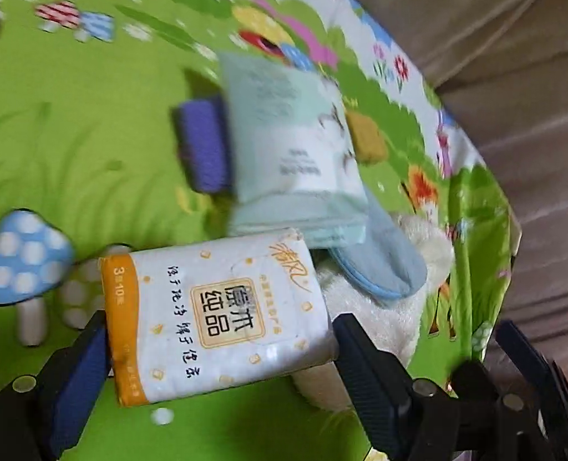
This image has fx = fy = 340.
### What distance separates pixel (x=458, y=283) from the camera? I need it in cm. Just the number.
51.0

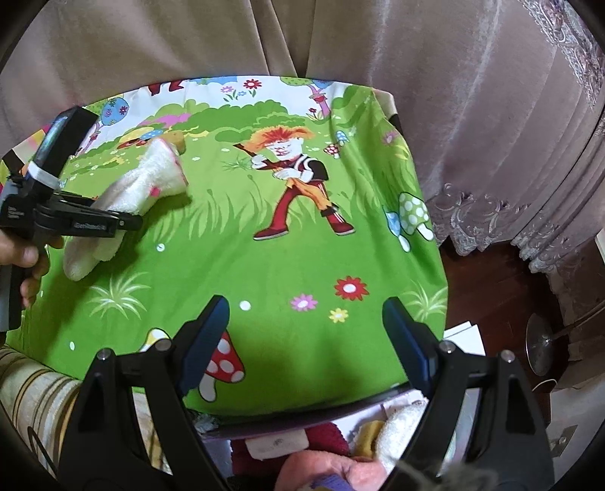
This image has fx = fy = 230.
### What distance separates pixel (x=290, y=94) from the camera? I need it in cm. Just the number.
47.5

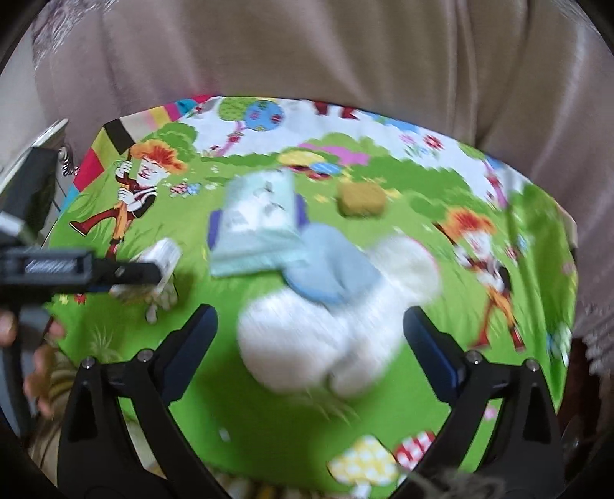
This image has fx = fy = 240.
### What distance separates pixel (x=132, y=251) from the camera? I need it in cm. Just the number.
27.5

